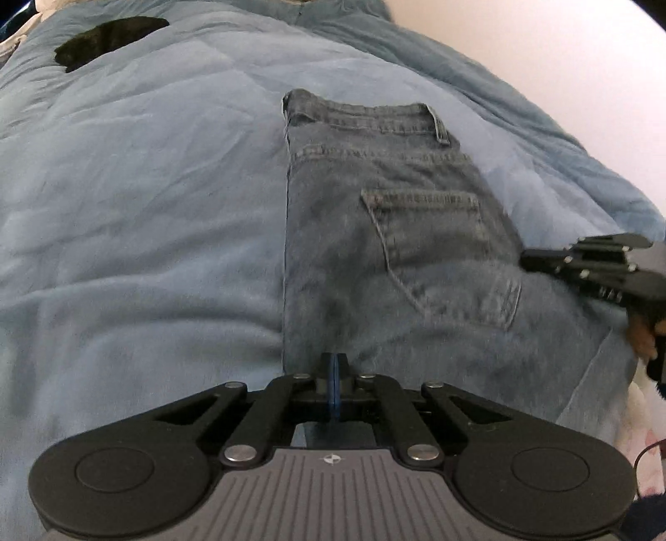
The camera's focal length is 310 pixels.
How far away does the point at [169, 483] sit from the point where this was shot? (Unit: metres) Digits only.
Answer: 0.048
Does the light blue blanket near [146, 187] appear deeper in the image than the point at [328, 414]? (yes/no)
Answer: Yes.
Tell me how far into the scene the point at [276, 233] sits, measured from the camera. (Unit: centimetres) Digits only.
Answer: 23.5
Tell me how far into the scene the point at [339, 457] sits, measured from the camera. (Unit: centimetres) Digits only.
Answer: 6.1
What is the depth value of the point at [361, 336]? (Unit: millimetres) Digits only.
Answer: 186
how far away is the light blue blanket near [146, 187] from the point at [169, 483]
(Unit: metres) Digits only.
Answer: 0.271
